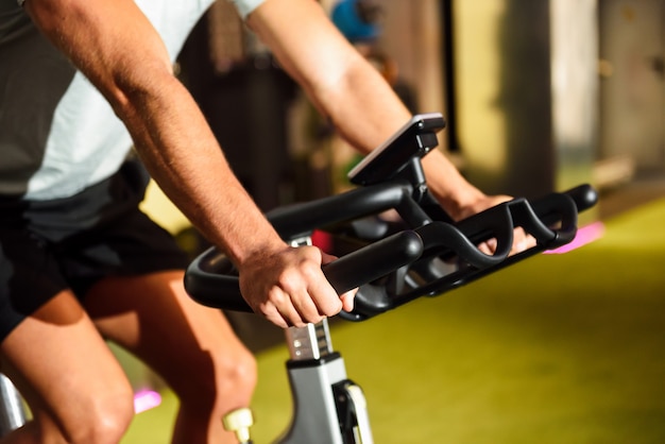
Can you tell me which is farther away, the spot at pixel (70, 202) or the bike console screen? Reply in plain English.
That would be the spot at pixel (70, 202).

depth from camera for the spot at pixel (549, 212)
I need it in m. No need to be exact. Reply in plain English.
I'd estimate 1.5 meters.

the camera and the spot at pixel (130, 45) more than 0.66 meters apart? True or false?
true

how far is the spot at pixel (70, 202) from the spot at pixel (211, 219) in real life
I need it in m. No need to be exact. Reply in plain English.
About 0.5 meters apart.

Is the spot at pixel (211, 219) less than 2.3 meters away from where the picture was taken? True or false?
true

